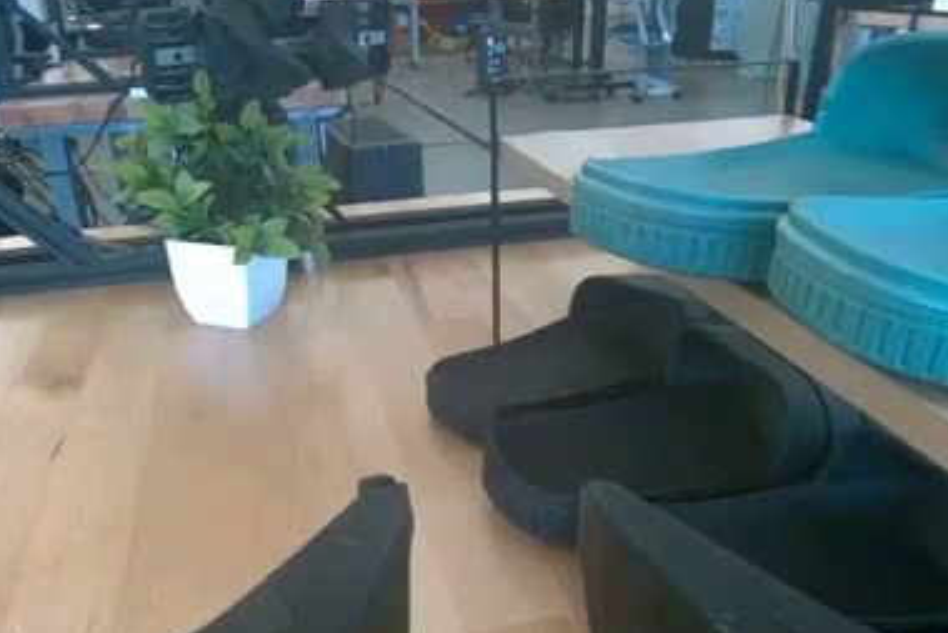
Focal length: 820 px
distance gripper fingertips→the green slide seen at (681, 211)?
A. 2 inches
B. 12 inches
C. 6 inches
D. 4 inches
C
